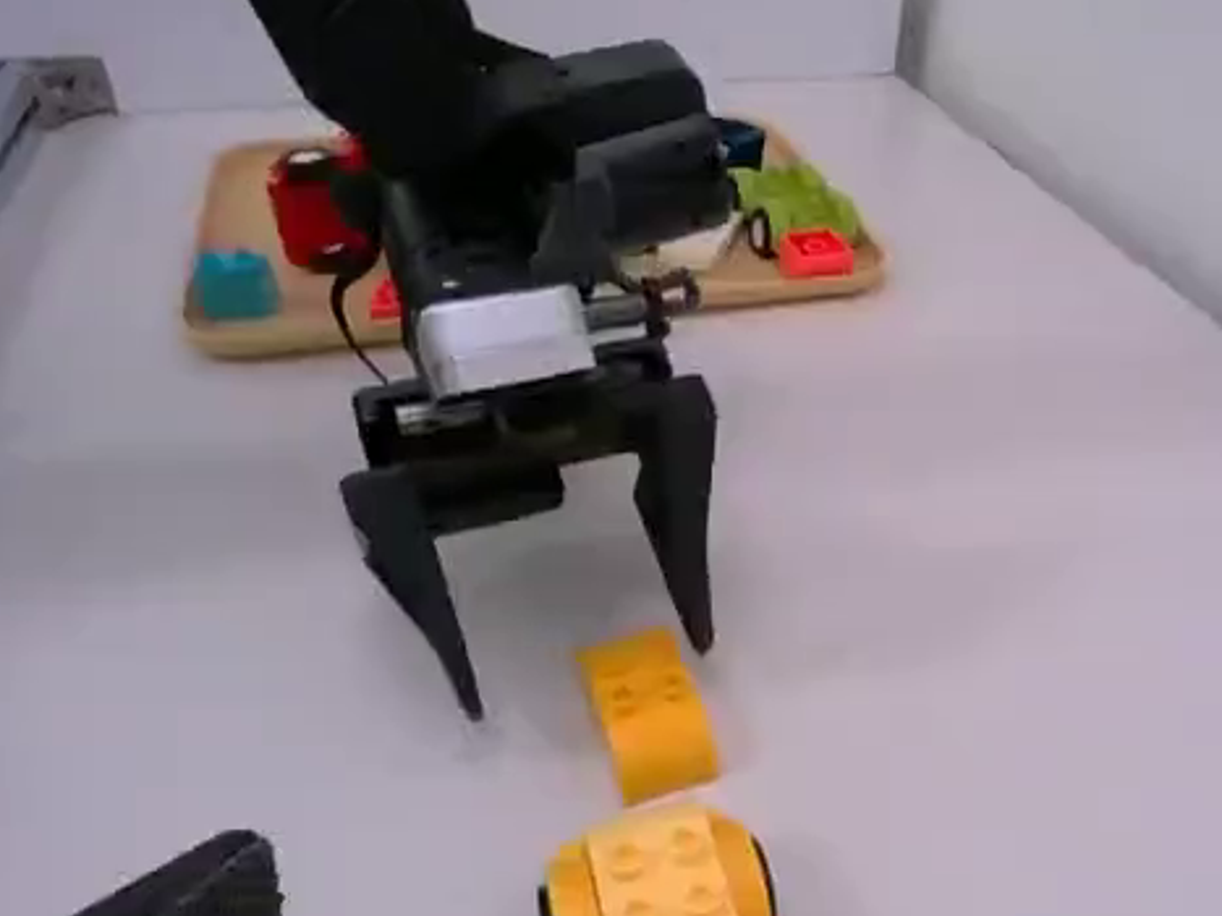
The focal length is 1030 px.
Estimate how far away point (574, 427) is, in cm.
32.7
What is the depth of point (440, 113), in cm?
31.6
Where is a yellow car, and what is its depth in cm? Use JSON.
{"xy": [655, 906], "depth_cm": 25.0}
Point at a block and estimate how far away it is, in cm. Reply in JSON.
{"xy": [645, 702], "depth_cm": 32.7}
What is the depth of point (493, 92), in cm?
32.9
